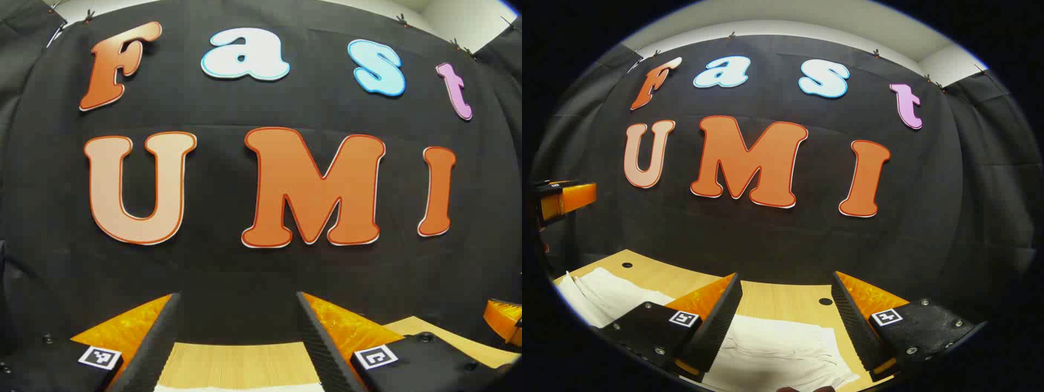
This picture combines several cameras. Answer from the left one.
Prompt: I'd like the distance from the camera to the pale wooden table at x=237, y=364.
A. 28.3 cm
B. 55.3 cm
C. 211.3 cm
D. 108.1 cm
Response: B

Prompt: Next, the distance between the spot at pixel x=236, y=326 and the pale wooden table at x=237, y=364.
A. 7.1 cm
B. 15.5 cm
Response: B

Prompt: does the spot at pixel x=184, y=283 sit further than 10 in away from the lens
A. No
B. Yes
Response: B

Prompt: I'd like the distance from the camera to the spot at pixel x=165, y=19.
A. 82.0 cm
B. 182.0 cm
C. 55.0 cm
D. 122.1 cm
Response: C

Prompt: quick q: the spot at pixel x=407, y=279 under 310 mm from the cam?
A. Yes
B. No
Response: B

